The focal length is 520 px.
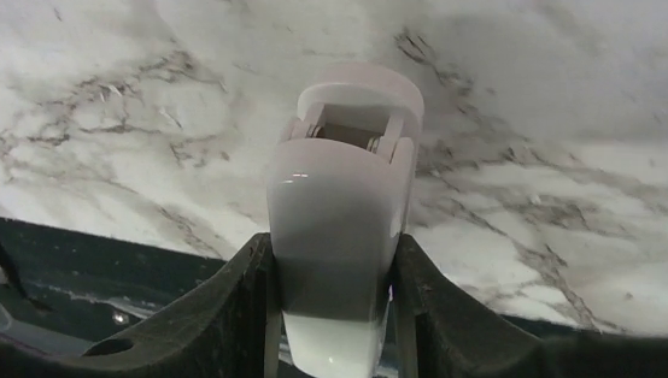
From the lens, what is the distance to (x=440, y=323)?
82mm

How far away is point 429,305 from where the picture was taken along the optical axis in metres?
0.09

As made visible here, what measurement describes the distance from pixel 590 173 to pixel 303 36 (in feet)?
0.35

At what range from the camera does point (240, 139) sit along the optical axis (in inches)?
8.51

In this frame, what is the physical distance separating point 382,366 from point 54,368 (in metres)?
0.26

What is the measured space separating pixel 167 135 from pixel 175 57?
4.2cm

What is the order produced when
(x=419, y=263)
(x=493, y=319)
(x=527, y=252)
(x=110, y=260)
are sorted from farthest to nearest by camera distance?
1. (x=110, y=260)
2. (x=527, y=252)
3. (x=419, y=263)
4. (x=493, y=319)

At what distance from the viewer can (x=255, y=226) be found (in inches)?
9.83

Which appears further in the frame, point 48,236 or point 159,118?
point 48,236

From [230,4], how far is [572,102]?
115 mm

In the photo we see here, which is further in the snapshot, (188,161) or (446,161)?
(188,161)

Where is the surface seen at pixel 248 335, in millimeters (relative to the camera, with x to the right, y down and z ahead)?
(-16, 28, 102)

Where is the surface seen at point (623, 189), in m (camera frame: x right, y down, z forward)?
(0.096, 0.000, 0.168)

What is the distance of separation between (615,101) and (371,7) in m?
0.08

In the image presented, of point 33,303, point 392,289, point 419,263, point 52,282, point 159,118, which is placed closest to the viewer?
point 419,263

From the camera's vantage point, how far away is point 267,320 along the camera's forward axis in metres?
0.12

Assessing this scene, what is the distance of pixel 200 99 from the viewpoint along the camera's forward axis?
0.21 meters

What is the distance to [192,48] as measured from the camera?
0.20 m

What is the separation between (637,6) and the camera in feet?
0.43

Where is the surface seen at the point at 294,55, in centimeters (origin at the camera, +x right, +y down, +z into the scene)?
(-1.3, -4.6, 18.1)

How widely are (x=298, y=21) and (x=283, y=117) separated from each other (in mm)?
41

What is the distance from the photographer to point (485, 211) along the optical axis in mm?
194
